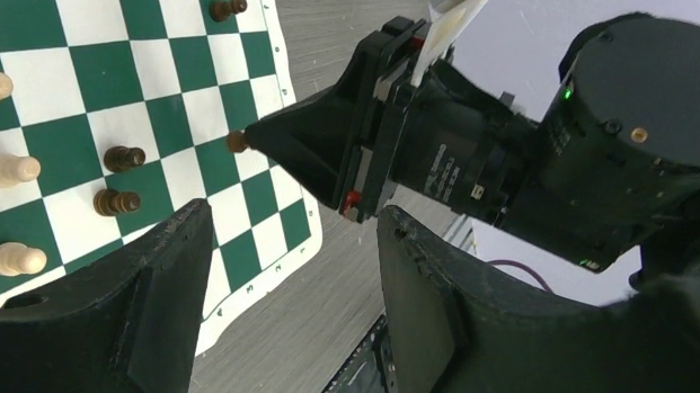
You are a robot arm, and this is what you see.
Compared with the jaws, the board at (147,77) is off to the left.
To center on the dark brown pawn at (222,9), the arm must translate left.
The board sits 305 millimetres from the camera.
